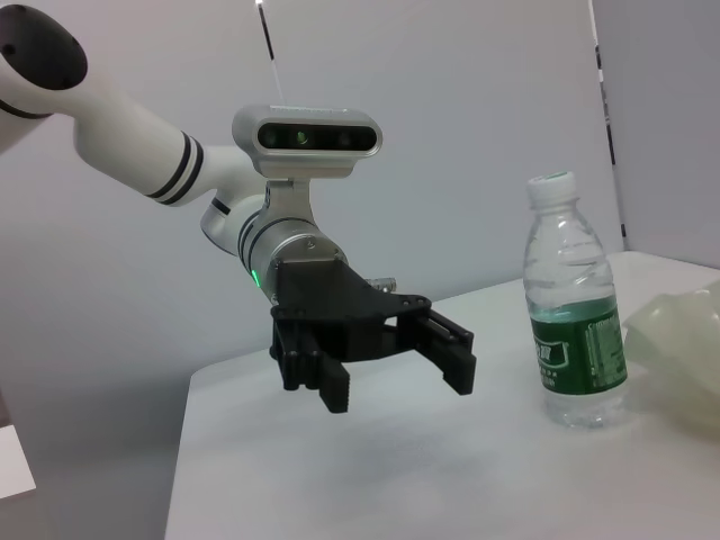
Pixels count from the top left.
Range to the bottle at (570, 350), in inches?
Looks like 18.4 in.
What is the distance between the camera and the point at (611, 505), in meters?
0.396 m, roughly.
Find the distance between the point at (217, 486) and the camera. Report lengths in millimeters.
Depth: 524 mm.
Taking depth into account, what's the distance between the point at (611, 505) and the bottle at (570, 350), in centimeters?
About 10.8 cm, straight-line.
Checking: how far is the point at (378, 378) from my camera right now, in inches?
26.4 in, roughly.
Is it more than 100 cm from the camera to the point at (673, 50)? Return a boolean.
False
